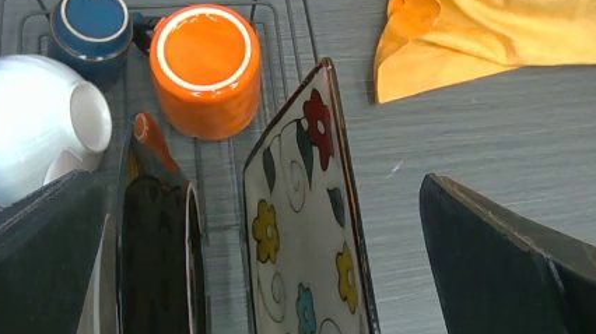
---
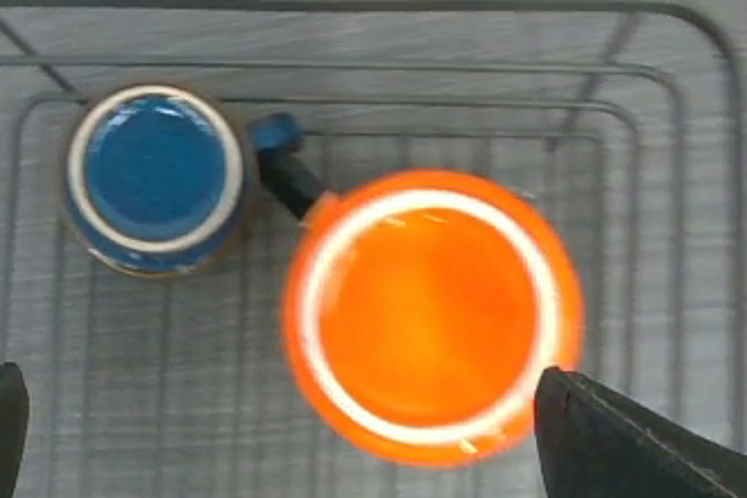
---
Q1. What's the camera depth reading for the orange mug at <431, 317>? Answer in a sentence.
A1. Measured from the camera, the orange mug at <431, 317> is 24.4 cm away.

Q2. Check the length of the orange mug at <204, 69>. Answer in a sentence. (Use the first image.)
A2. The longest side of the orange mug at <204, 69> is approximately 11.5 cm.

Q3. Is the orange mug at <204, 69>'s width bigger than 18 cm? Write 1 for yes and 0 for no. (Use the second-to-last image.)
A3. 0

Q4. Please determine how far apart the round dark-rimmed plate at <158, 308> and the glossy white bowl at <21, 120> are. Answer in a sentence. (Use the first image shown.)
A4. The Euclidean distance from the round dark-rimmed plate at <158, 308> to the glossy white bowl at <21, 120> measures 18.1 cm.

